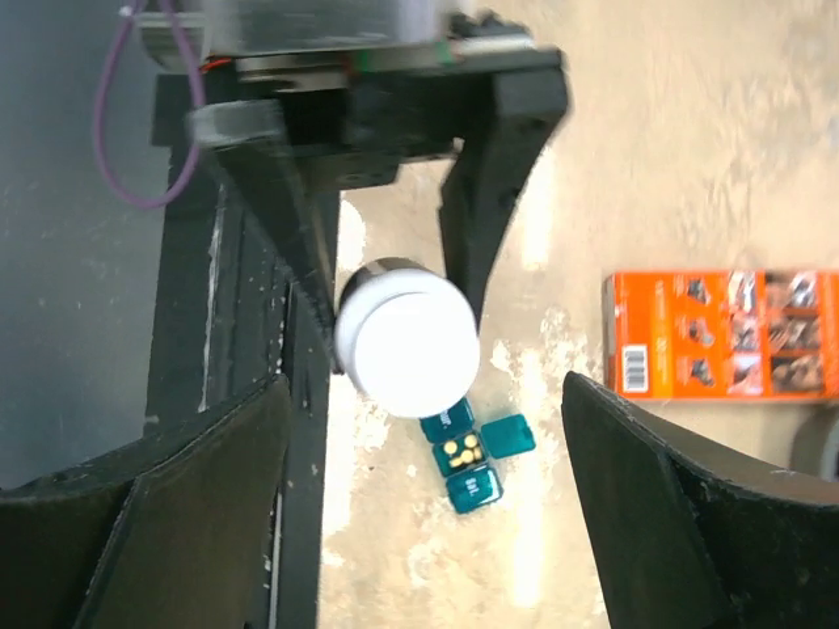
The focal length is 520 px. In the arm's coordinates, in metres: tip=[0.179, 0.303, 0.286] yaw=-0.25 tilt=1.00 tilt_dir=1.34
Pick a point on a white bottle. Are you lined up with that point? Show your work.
White bottle: pixel (407, 330)
Going straight down, the gripper lands at: (426, 384)
Offset right in the image ≈ -0.005 m
Offset up in the image ≈ 0.016 m
Image right, in the arm's axes = (cos(yaw), sin(yaw)) = (cos(-0.25), sin(-0.25)) = (0.969, -0.247)
Image up, in the arm's axes = (-sin(yaw), cos(yaw)) = (0.247, 0.969)
Move = offset right · image right + offset up · image up = -0.005 · (0.969, -0.247) + 0.016 · (0.247, 0.969) = (-0.001, 0.017) m
Target = tip + move = (0.179, 0.303) + (-0.001, 0.017) = (0.178, 0.320) m
Length of the move = √((-0.001)² + 0.017²) = 0.017 m
Lined up (within 0.02 m)? 0.017 < 0.02, so yes
